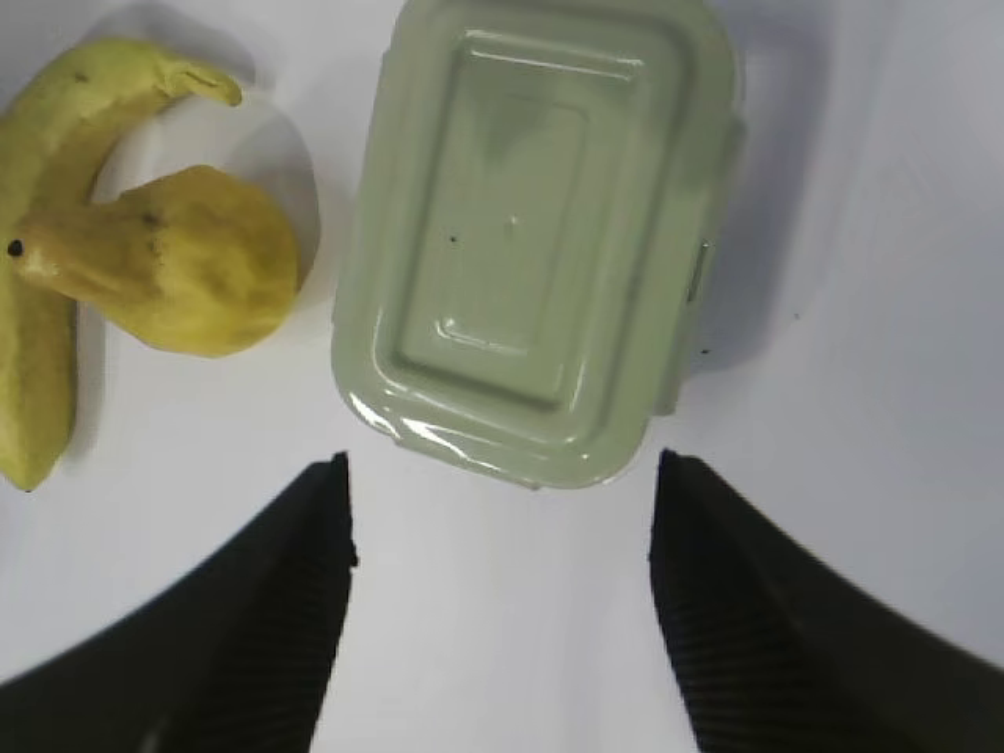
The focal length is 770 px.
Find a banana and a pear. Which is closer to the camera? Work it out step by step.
Banana: pixel (102, 87), depth ~ 28.8 cm
Pear: pixel (185, 262), depth ~ 25.0 cm
Compare the depths: 25.0 < 28.8
Closer to the camera: pear
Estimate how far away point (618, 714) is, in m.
0.28
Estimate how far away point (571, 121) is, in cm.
21.0
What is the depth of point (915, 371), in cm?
24.3
